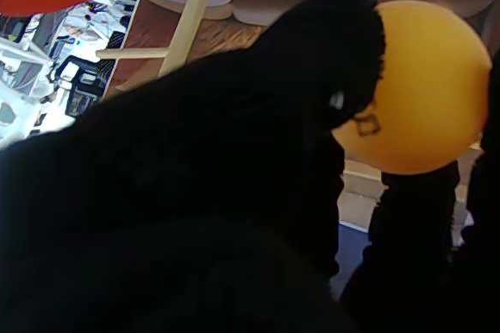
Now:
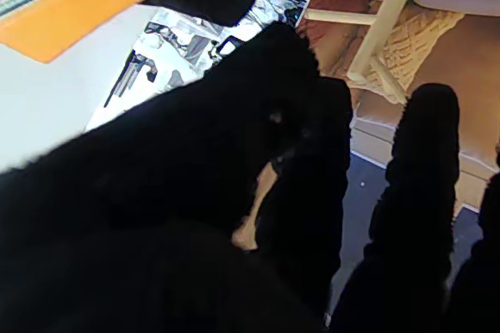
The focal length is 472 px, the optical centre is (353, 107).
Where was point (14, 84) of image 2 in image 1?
out of view
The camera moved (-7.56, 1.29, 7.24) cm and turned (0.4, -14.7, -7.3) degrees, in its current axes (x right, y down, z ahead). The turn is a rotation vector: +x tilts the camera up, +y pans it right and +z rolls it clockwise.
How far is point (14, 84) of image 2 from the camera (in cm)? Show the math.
Same point in image 1: out of view, so can't triangulate
Depth ≈ 91.3 cm
